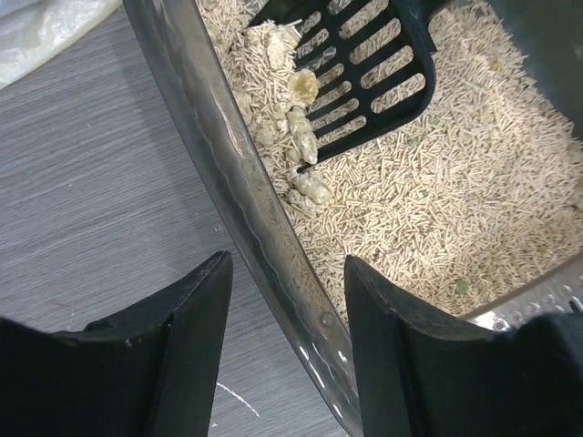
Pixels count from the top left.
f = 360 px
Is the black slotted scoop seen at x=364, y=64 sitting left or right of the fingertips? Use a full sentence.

Horizontally, the black slotted scoop seen at x=364, y=64 is offset from the gripper to the right.

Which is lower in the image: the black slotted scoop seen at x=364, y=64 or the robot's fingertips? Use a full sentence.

The robot's fingertips are lower in the image.

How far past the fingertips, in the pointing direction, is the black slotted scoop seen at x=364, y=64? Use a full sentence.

The along-axis distance from the fingertips to the black slotted scoop seen at x=364, y=64 works out to 10.7 cm.

